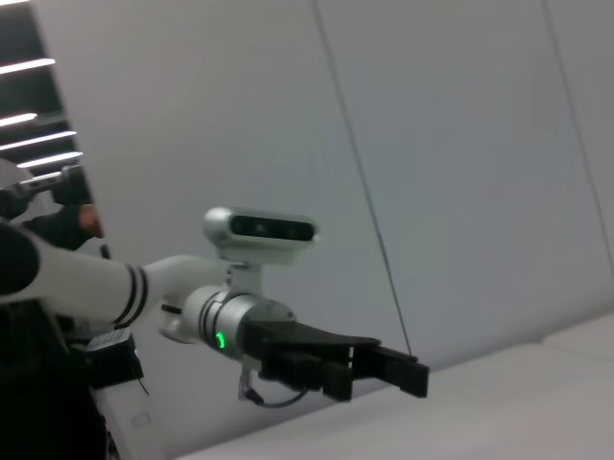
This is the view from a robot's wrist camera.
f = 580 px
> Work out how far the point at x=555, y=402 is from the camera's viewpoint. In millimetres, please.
670 millimeters.
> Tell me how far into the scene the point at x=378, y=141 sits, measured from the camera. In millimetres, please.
942 millimeters.
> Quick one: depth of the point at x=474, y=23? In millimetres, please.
978 millimeters.
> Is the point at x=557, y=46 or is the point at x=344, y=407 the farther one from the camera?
The point at x=557, y=46.
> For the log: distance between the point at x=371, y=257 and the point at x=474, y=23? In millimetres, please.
429 millimeters.
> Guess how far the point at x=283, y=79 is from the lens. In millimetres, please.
914 millimeters.
